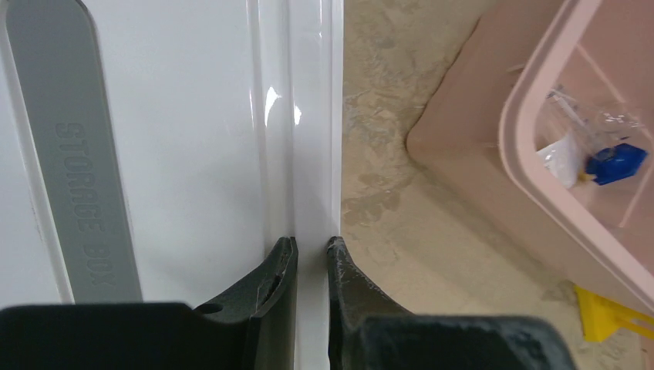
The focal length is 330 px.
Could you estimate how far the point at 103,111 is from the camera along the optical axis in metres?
0.127

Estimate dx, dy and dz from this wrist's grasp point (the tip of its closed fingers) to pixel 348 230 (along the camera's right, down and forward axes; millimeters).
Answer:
(23, 12, 142)

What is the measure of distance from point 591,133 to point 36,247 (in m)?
0.456

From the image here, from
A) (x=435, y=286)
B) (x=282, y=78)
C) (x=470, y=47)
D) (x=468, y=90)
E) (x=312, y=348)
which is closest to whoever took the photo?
(x=282, y=78)

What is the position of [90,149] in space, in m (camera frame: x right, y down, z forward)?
(-0.096, -0.016, 0.130)

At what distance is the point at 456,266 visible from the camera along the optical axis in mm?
332

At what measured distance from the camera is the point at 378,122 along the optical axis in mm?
291

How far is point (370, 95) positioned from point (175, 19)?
19.1cm

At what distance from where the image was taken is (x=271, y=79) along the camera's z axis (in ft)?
0.399

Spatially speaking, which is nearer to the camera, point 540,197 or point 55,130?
point 55,130

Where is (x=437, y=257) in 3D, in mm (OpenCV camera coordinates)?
(103, 67, 323)

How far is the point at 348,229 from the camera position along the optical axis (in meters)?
0.290

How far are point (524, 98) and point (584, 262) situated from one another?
139mm

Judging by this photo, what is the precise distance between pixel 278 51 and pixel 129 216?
91 mm

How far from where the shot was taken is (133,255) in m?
0.142

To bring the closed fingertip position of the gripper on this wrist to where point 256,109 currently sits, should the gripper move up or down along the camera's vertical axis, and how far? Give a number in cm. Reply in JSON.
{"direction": "up", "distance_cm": 5.6}

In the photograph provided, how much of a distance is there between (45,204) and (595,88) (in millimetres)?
439

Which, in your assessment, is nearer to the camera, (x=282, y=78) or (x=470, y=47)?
(x=282, y=78)

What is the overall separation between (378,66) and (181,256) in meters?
0.224

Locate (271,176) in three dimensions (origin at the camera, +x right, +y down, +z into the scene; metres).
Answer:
(-0.025, -0.005, 0.134)

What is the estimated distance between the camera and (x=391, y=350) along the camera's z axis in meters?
0.030

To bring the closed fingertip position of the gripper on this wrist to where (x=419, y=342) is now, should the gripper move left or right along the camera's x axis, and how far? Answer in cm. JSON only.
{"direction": "right", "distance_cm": 1.6}

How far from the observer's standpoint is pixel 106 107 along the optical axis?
0.414 ft

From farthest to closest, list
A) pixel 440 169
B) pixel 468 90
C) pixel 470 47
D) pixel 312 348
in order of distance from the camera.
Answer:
pixel 470 47 → pixel 440 169 → pixel 468 90 → pixel 312 348

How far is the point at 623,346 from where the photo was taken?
43.2cm

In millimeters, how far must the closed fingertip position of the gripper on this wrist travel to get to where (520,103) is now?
118

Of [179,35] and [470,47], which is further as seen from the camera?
[470,47]
